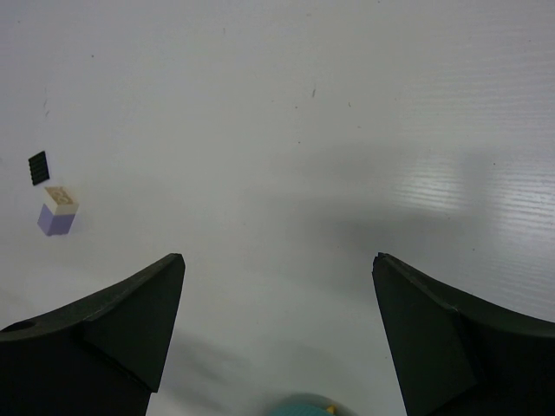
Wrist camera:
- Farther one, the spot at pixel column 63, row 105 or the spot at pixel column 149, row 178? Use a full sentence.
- Comparing the spot at pixel column 149, row 178 and the spot at pixel column 63, row 105, the more distant object is the spot at pixel column 63, row 105.
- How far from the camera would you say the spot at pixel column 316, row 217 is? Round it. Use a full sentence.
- Measured from the camera, the spot at pixel column 316, row 217 is 0.33 m away.
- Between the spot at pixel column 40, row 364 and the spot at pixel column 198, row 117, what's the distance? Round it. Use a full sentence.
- The spot at pixel column 40, row 364 and the spot at pixel column 198, row 117 sit about 0.37 m from each other.
